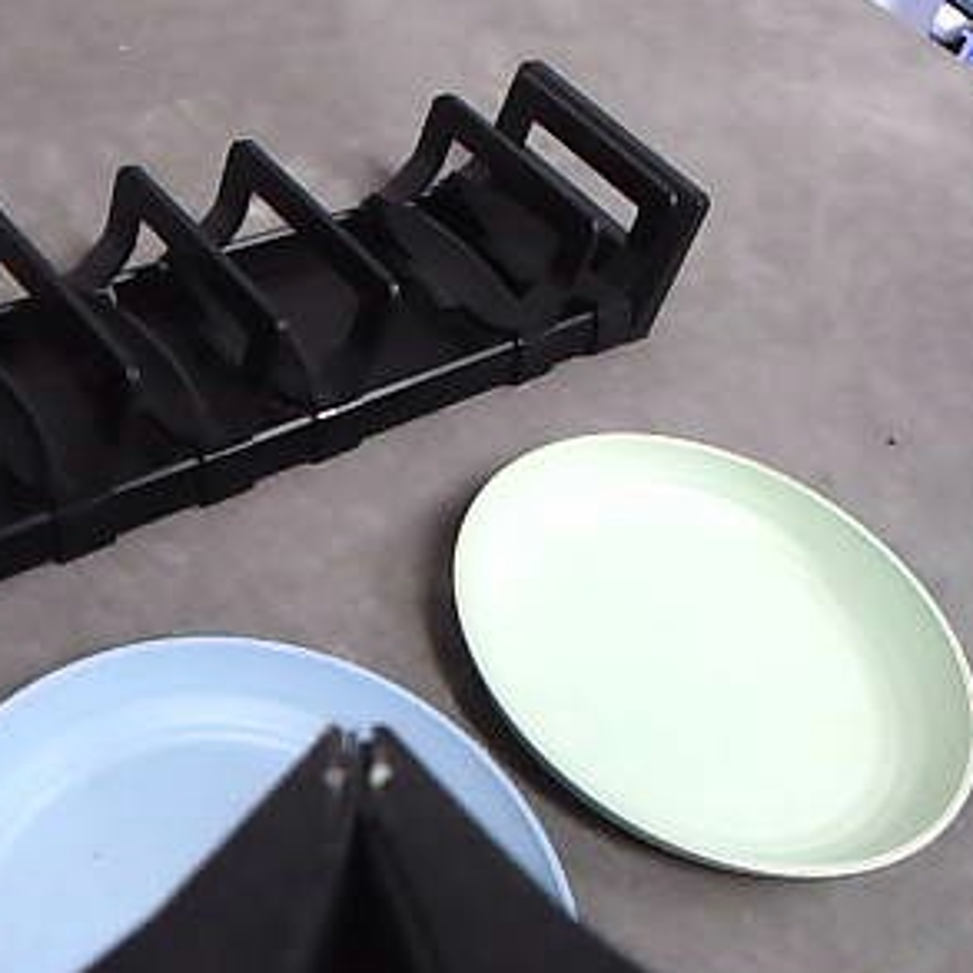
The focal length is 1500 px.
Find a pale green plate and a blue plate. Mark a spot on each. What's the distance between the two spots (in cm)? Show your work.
Pale green plate: at (699, 635), depth ≈ 57.4 cm
Blue plate: at (78, 805), depth ≈ 46.3 cm
Offset across the image ≈ 22.0 cm
Depth offset = 57.4 − 46.3 = 11.1 cm
Total distance = √(offset across the image² + depth offset²) = √(22.0² + 11.1²) = 24.6 cm
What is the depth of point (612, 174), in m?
0.672
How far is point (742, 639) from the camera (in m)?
0.579
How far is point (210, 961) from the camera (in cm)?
8.9
